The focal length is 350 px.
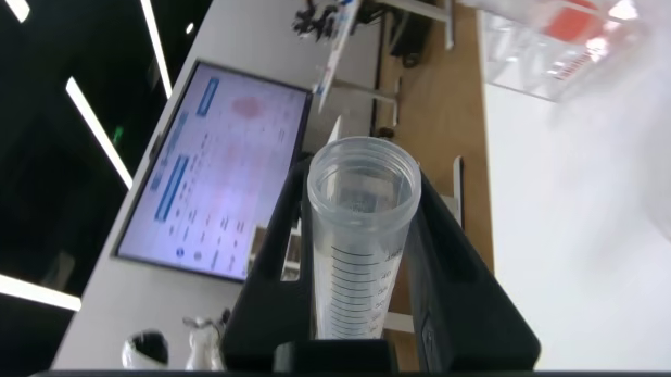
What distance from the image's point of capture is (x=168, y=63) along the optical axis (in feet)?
18.196

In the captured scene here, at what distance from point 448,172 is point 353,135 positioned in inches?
76.43

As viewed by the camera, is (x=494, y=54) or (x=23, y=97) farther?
(x=23, y=97)

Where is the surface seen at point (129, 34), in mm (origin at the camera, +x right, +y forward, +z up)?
(-2801, 4646, 2098)

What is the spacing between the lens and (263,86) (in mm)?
3339

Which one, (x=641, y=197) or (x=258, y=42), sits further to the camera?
(x=258, y=42)

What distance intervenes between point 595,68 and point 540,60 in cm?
4.2

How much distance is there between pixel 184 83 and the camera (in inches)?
126.46

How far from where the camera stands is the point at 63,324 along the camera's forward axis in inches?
198.84

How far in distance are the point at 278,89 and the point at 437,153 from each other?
1.814m

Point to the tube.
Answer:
(354,263)

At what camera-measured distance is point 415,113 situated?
2767 millimetres

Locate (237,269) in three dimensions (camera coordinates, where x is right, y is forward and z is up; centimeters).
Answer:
(-75.0, 265.3, -62.0)

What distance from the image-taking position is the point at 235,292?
113.91 inches

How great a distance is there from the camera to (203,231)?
2.698 m

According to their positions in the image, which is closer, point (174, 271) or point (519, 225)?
point (519, 225)

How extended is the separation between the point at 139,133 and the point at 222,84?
2.962m

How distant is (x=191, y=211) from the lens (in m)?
2.733
